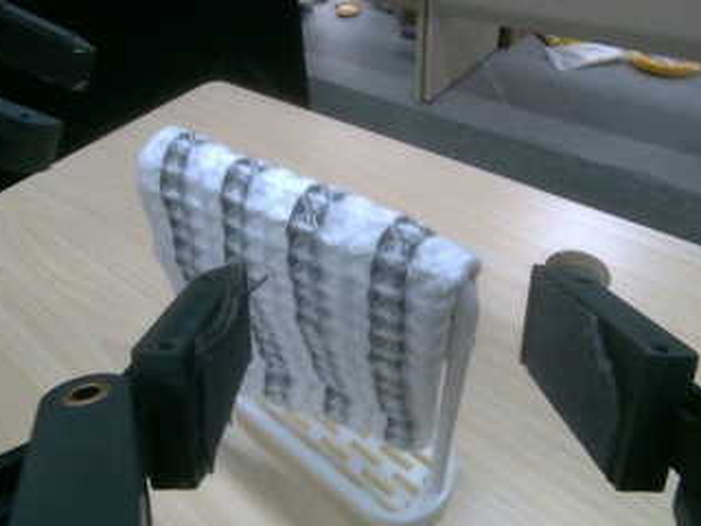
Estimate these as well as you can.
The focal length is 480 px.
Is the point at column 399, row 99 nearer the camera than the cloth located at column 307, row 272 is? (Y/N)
N
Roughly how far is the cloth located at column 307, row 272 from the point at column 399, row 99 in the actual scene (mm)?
1776 millimeters
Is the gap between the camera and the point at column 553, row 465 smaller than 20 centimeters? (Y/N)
N
